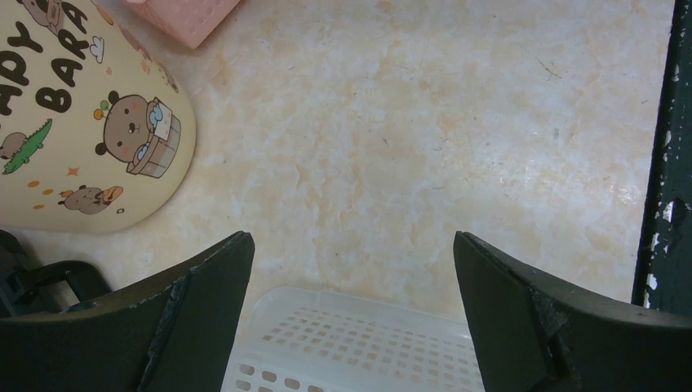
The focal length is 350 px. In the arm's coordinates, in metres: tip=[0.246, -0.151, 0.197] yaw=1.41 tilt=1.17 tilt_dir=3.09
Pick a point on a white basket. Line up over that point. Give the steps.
White basket: at (332, 342)
Going straight down, the gripper lands at: (402, 273)
Offset right in the picture ≈ -0.044 m
Offset up in the picture ≈ -0.053 m
Picture right, in the arm's axes = (cos(yaw), sin(yaw)) = (cos(1.41), sin(1.41)) = (0.160, 0.987)
Picture up, in the arm's axes = (-sin(yaw), cos(yaw)) = (-0.987, 0.160)
Move = offset right × picture right + offset up × picture up = -0.044 × (0.160, 0.987) + (-0.053) × (-0.987, 0.160) = (0.045, -0.052) m
New position = tip + move = (0.246, -0.151) + (0.045, -0.052) = (0.291, -0.203) m
Length of the move = √(0.045² + (-0.052)²) = 0.069 m
Already lined up (within 0.02 m)? 0.069 ≥ 0.02, so no
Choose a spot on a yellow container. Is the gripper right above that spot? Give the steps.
Yellow container: at (97, 116)
Going straight down, the gripper lands at: (402, 273)
Offset right in the picture ≈ -0.209 m
Offset up in the picture ≈ 0.111 m
Picture right, in the arm's axes = (cos(yaw), sin(yaw)) = (cos(1.41), sin(1.41)) = (0.160, 0.987)
Picture up, in the arm's axes = (-sin(yaw), cos(yaw)) = (-0.987, 0.160)
Move = offset right × picture right + offset up × picture up = -0.209 × (0.160, 0.987) + 0.111 × (-0.987, 0.160) = (-0.143, -0.189) m
New position = tip + move = (0.246, -0.151) + (-0.143, -0.189) = (0.103, -0.340) m
Length of the move = √((-0.143)² + (-0.189)²) = 0.237 m
Lined up (within 0.02 m)? 0.237 ≥ 0.02, so no
